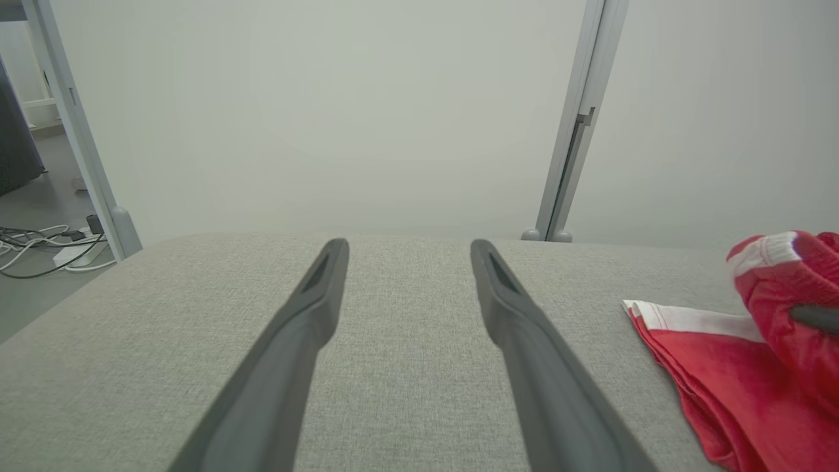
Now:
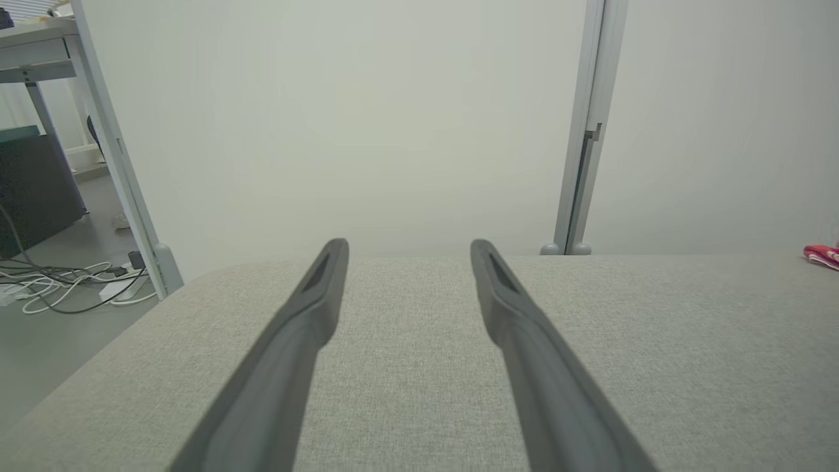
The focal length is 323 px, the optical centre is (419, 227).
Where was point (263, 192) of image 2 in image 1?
[232, 157]
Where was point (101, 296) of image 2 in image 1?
[55, 261]
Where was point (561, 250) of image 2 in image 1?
[542, 236]
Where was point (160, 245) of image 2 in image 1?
[118, 209]
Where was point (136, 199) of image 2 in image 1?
[90, 157]
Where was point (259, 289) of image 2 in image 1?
[217, 262]
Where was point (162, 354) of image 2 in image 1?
[96, 330]
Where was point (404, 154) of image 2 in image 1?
[387, 125]
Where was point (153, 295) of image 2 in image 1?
[113, 262]
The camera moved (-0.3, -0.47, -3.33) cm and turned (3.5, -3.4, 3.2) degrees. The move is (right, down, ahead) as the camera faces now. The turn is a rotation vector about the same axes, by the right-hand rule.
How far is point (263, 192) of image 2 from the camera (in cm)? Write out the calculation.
Same point in image 1: (232, 157)
Lens distortion: small
Without the rotation = (232, 157) rotated by (-3.5, 3.4, -3.2) degrees = (256, 189)
Shift in x = 256 - 263 = -7 px, too small to triangulate
Depth by eye ≈ 74.1 cm
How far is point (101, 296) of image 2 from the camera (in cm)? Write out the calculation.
Same point in image 1: (55, 261)
Lens distortion: too large to triangulate
Depth by eye ≈ 105.3 cm
